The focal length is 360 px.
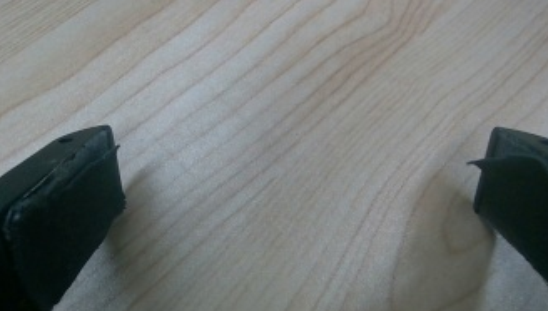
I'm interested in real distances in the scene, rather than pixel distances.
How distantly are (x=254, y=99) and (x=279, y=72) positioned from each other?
12 millimetres

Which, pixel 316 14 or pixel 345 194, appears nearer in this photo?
pixel 345 194

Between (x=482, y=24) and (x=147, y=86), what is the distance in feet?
0.359

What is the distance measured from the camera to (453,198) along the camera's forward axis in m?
0.097

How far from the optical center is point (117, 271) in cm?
8.9

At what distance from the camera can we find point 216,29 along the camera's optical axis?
11.6 centimetres

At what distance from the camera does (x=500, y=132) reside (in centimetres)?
8.1

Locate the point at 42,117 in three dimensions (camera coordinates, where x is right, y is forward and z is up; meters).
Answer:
(-0.067, 0.104, 0.011)

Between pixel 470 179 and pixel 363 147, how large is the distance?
3.0 centimetres

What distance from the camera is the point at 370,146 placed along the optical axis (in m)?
0.102

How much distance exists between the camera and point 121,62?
111mm

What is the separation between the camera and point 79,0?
0.392 feet

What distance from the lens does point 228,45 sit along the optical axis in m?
0.114

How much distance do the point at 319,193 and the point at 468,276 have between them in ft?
0.136

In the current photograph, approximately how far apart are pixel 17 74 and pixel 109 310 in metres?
0.077

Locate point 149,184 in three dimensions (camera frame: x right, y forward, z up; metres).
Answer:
(-0.033, 0.097, -0.008)

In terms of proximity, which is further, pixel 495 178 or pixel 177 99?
pixel 177 99

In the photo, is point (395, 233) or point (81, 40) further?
point (81, 40)

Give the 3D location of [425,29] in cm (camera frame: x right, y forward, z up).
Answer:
(4.9, 11.7, 4.1)

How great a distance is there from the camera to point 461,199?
0.097 metres

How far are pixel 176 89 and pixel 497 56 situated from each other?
101mm
